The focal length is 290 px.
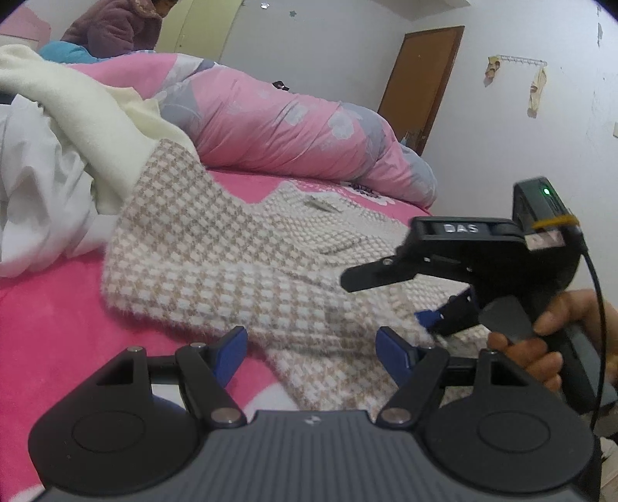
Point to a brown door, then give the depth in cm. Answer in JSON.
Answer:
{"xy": [420, 80], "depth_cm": 209.7}

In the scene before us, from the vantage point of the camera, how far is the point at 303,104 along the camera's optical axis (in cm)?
72.6

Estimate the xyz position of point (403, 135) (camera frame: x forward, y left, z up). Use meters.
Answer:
(2.320, -0.838, 1.130)

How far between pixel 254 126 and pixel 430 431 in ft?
2.217

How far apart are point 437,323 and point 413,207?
36.23 inches

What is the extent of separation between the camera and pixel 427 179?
3.633 feet

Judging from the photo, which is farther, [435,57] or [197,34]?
[435,57]

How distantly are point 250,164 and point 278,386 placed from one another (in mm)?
599

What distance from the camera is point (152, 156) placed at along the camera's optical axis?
232mm

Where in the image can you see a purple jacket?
[115,27]

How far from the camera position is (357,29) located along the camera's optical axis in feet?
7.296

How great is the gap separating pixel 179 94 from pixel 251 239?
0.448 meters

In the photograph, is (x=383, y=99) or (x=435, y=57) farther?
(x=383, y=99)

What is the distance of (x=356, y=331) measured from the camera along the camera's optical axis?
219mm

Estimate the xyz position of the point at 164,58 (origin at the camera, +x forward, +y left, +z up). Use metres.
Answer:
(0.464, 0.323, 0.454)

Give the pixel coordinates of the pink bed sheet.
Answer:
(50, 309)

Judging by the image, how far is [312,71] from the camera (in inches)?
94.22

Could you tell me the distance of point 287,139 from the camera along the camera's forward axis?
0.677 meters

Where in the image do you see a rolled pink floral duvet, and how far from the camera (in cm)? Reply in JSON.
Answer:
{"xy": [293, 131], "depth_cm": 68.1}

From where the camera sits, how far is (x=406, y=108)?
228.2cm

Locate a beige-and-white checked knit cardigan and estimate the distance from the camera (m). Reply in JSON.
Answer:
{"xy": [247, 266], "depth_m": 0.234}

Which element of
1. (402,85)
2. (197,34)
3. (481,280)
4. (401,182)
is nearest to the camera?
(481,280)
